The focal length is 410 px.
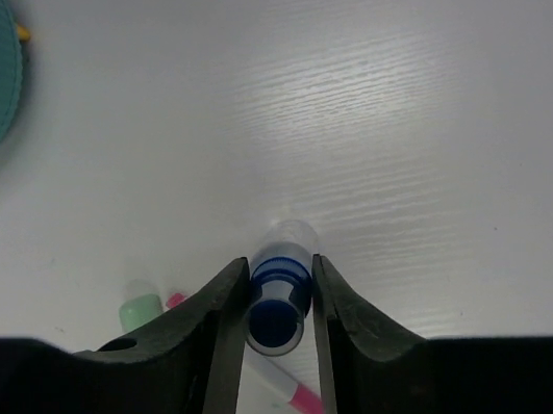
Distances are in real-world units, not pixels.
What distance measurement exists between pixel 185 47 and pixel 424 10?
0.14 metres

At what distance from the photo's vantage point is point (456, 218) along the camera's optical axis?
0.23 m

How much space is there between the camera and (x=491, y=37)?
226 mm

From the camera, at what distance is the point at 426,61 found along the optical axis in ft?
0.76

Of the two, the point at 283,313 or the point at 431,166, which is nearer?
the point at 283,313

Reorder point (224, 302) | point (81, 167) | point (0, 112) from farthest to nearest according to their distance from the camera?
point (81, 167) > point (0, 112) > point (224, 302)

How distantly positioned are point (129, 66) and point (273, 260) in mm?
168

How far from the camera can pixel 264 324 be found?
119 millimetres

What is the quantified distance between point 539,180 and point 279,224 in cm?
15.3

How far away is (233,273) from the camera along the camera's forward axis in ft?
0.42

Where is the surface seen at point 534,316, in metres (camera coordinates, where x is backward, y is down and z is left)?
(-0.234, 0.065, -0.153)

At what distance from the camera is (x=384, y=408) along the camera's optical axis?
45 millimetres

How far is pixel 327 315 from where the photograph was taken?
3.60 inches

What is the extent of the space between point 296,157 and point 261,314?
0.14 metres

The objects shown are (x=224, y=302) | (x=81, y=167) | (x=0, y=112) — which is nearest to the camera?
(x=224, y=302)

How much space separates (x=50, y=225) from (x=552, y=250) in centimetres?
29.9

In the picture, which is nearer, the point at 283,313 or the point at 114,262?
the point at 283,313

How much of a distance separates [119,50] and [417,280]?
220mm

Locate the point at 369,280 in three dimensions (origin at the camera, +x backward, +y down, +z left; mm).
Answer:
(-241, 43, -55)

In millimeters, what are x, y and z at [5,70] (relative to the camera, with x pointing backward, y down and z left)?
(-221, -72, 142)

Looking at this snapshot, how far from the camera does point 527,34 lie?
0.23 metres

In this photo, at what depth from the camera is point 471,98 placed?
229 mm
